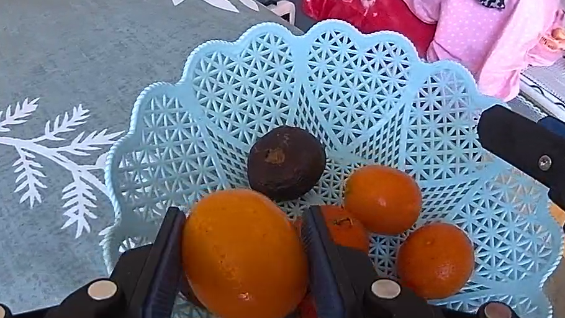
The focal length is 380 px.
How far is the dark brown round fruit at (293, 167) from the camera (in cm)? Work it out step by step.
Physical span ≈ 3.9 cm
Opposite edges: (253, 145), (318, 181)
Span in pixels = √((318 - 253)² + (181 - 145)²) = 74 px
Depth = focal length × physical span / span in pixels = 380 × 3.9 / 74 = 20.0 cm
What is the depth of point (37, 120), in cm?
23.1
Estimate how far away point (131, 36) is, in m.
0.297
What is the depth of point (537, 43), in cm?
100.3
